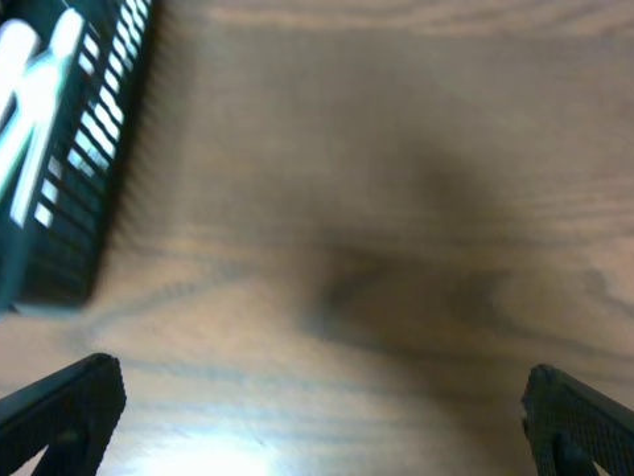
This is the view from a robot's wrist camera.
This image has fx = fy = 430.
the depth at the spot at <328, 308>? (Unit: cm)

Roughly 25.2 cm.

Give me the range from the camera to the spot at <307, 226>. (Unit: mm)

268 mm or so.

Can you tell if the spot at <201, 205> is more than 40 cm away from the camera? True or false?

False

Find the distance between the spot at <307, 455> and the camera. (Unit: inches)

9.0 in, roughly.

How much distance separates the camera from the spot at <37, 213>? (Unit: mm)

Maybe 202 mm.

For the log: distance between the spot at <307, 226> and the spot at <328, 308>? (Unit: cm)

I get 5.3 cm.

